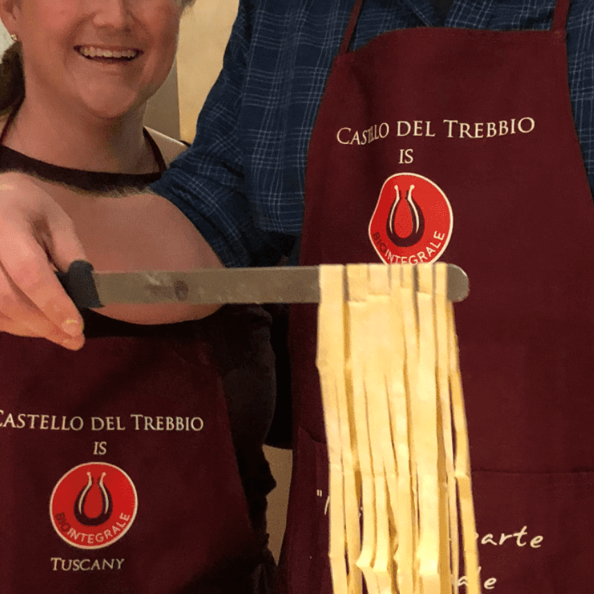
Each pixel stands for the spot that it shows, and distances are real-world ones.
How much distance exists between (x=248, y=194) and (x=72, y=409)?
0.32 metres

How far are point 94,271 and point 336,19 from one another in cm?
50

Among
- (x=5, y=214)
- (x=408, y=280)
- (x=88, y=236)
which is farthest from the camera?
(x=88, y=236)

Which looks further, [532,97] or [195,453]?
[195,453]

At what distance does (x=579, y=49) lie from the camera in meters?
1.05

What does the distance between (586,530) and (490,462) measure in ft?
0.35

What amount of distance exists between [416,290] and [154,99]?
15.5 ft

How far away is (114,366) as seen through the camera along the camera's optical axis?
1259 millimetres

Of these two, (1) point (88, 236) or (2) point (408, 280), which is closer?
(2) point (408, 280)

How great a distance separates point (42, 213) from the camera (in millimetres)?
998

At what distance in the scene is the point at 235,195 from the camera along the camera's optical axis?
131 centimetres

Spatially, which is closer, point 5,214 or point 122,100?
point 5,214

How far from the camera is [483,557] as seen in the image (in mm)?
1047

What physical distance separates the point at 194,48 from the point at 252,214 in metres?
5.66

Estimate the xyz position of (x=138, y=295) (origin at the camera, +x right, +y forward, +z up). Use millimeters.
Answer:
(-108, 751, 1)

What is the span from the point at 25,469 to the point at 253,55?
54cm

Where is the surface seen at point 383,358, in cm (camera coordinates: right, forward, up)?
(6, 83, -5)

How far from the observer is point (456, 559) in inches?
33.7

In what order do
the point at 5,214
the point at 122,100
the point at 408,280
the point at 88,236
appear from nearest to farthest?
1. the point at 408,280
2. the point at 5,214
3. the point at 88,236
4. the point at 122,100

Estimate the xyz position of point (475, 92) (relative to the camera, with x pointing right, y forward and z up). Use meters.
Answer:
(0.17, 1.06, 0.20)

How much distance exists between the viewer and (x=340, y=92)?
1.15 meters

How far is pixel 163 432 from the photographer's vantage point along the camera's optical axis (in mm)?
1280

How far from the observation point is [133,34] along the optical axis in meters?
1.49
